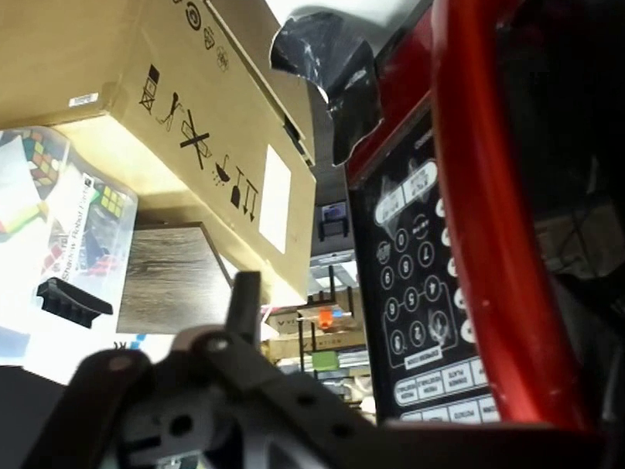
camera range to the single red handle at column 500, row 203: 148 mm.
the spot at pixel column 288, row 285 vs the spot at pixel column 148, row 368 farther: The spot at pixel column 288, row 285.
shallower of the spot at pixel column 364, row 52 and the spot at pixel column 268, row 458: The spot at pixel column 268, row 458.
